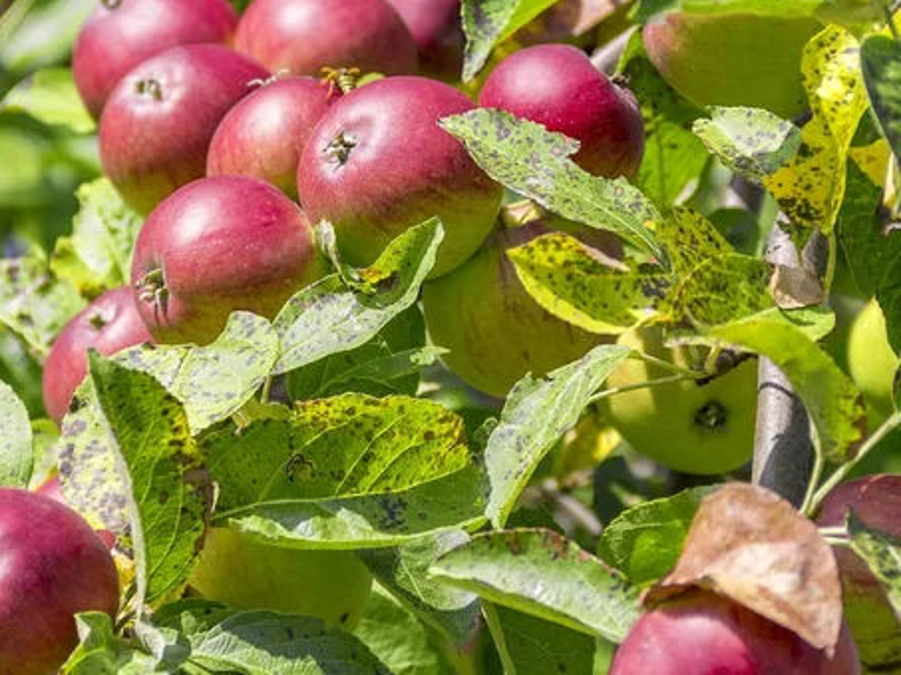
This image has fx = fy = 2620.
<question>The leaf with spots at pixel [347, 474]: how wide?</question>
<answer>Around 4.9 centimetres.</answer>
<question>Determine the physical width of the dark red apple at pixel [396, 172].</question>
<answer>Around 6.9 centimetres.</answer>
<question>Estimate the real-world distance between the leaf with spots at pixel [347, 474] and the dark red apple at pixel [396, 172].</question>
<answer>Around 11.5 centimetres.</answer>
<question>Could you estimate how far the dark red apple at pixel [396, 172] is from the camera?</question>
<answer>Around 89.2 centimetres.</answer>
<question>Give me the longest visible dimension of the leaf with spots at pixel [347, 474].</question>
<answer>Around 8.3 centimetres.</answer>
